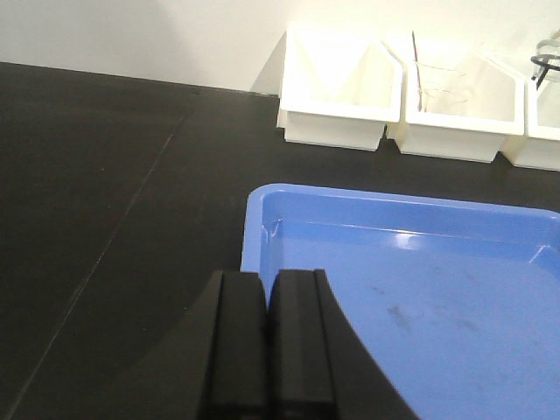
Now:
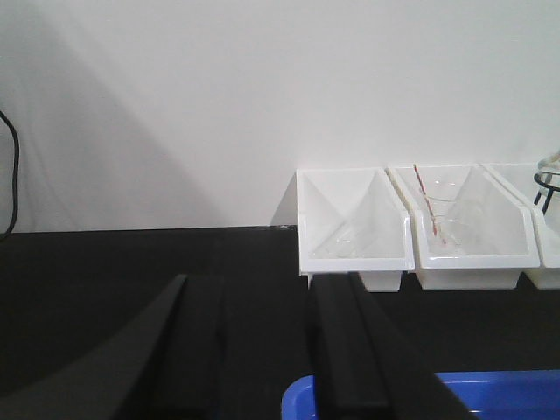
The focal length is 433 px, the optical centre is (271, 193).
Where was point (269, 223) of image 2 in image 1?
[249, 88]
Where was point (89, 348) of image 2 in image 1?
[42, 150]
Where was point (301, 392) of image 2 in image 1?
[270, 193]
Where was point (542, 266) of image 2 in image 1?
[525, 135]
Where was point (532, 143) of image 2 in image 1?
[531, 36]
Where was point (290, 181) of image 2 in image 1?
[277, 43]
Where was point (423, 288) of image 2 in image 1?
[401, 151]
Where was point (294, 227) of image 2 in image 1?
[275, 95]
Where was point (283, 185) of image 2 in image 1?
[269, 45]
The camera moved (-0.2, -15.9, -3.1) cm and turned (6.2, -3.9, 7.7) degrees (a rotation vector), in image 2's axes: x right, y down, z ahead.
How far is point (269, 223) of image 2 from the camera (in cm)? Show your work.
Same point in image 1: (249, 88)
Lens distortion: small
With the camera's turn undone = (249, 88) rotated by (-6.2, 3.9, -7.7) degrees = (268, 138)
Shift in y = 138 − 223 = -85 px
Pixels from centre = 138 − 193 = -55 px
Depth = (focal length × move down − pixels from centre × move ahead) ÷ shift = (433 × (-15.9) − (-55) × (-3.1)) ÷ (-85) = (-6884.7 − 170.5) ÷ (-85) = -7055.2 ÷ (-85) = 83.0 cm
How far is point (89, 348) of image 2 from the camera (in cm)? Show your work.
Same point in image 1: (42, 150)
Lens distortion: small
With the camera's turn undone = (42, 150) rotated by (-6.2, 3.9, -7.7) degrees = (78, 226)
Shift in y = 226 − 348 = -122 px
Pixels from centre = 226 − 193 = 33 px
Depth = (focal length × move down − pixels from centre × move ahead) ÷ shift = (433 × (-15.9) − 33 × (-3.1)) ÷ (-122) = (-6884.7 − (-102.3)) ÷ (-122) = -6782.4 ÷ (-122) = 55.6 cm
